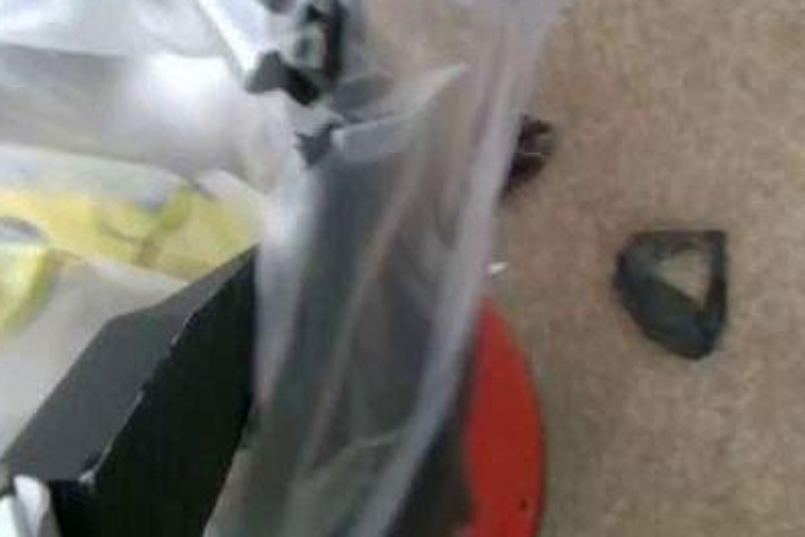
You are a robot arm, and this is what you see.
Q1. open gripper how much for the small dark scrap seen at [673, 291]? A rough figure will do.
A1. 57 mm

Q2. From the bag seen at [147, 68], how far is the small dark scrap seen at [673, 291]? A rough figure will do.
A2. 297 mm

Q3. What distance is the bag seen at [147, 68] from the camera at? A rough figure will do.
A3. 132 mm

